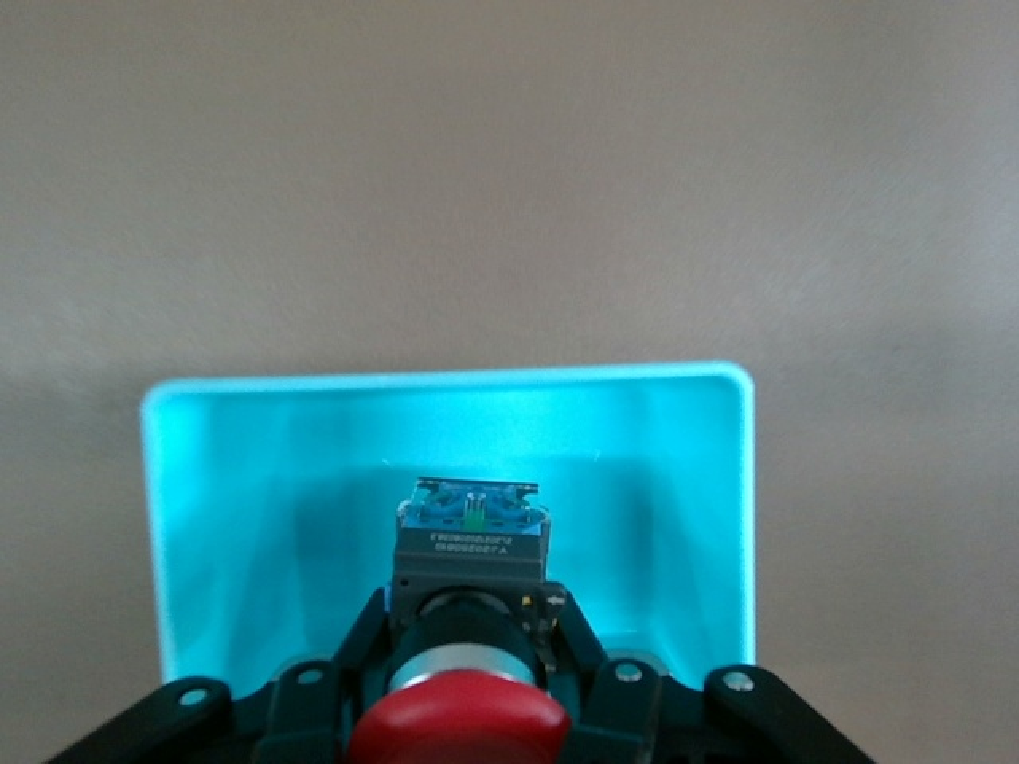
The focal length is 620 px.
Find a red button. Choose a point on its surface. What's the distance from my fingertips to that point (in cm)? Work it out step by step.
Where the fingertips would meet: at (475, 622), depth ≈ 16.4 cm
Red button: at (462, 717), depth ≈ 9.2 cm
Ahead = object depth − fingertip depth = 9.2 − 16.4 = -7.2 cm
Right of the fingertips ≈ 0.3 cm
Down from the fingertips ≈ -1.3 cm
Straight-line distance = √(ahead² + right² + down²) = √((-7.2)² + 0.3² + (-1.3)²) = 7.3 cm
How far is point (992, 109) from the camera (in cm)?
21.0
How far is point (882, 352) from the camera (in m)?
0.215
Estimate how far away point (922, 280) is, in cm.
21.4
